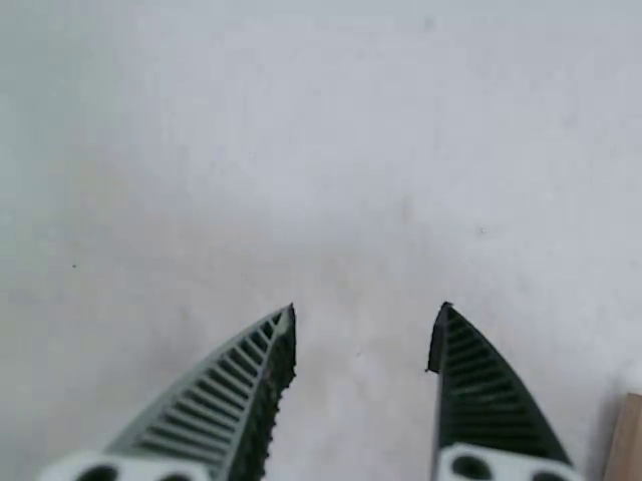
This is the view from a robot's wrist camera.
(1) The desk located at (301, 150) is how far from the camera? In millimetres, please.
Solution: I'd estimate 166 mm.
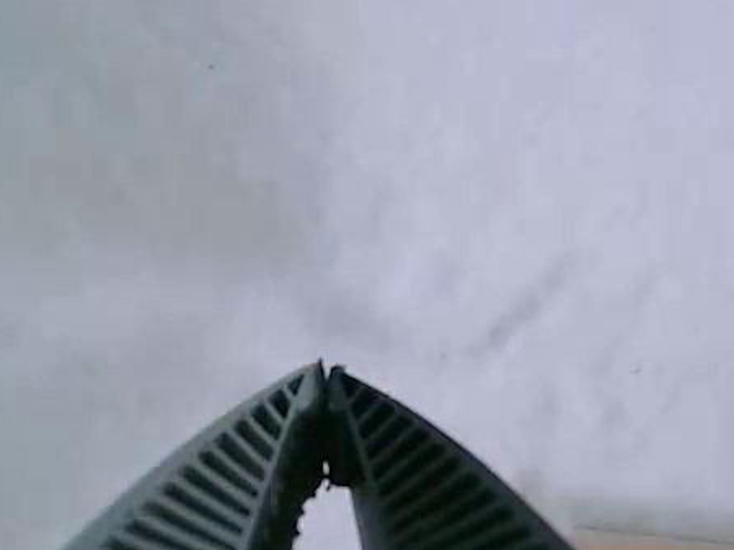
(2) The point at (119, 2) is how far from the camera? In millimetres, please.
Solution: I'd estimate 138 mm.
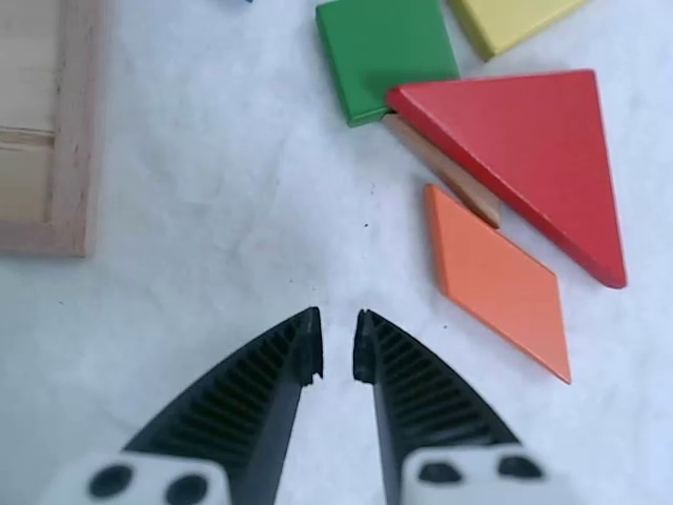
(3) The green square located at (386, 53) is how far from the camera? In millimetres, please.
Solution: I'd estimate 137 mm.
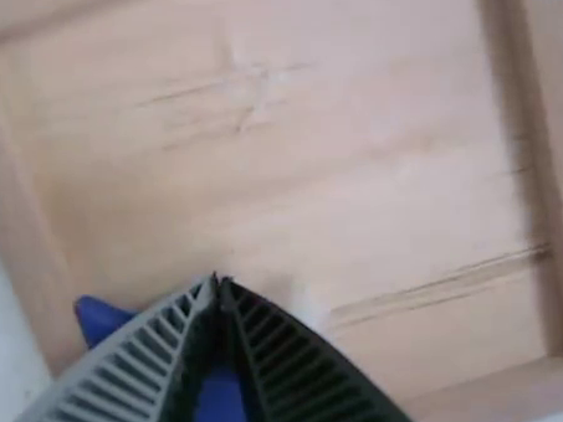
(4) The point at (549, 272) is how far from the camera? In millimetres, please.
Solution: I'd estimate 126 mm.
